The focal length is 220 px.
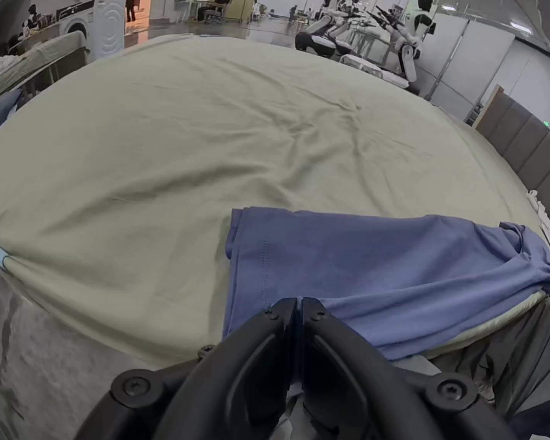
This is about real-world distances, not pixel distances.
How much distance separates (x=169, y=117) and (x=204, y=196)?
16.5 cm

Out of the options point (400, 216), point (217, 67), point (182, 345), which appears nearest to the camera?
point (182, 345)

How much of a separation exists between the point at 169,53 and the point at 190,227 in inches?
26.02

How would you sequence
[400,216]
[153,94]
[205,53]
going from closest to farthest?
[400,216], [153,94], [205,53]

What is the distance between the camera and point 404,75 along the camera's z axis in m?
2.020

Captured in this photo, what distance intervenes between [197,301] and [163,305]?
25 millimetres

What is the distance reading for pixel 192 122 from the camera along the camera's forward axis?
266mm

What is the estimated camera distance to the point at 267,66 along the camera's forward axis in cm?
50.3

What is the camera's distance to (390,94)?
25.99 inches

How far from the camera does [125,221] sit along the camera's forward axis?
0.164 m

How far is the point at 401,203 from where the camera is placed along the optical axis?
9.77 inches

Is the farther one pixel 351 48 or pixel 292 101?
pixel 351 48

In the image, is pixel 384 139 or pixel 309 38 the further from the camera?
pixel 309 38

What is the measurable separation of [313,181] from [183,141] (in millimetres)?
163

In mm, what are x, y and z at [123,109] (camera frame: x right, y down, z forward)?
(-247, -168, 266)

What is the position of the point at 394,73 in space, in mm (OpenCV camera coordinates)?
(1460, -1835, 2033)

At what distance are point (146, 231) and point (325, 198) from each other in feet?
0.573

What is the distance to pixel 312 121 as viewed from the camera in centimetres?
32.7

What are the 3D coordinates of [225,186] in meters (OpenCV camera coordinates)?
(-0.048, -0.032, 0.207)

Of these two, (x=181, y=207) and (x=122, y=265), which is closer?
(x=122, y=265)

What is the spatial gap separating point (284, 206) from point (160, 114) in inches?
9.33

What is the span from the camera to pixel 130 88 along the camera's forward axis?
1.038 ft

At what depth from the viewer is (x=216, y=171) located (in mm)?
217
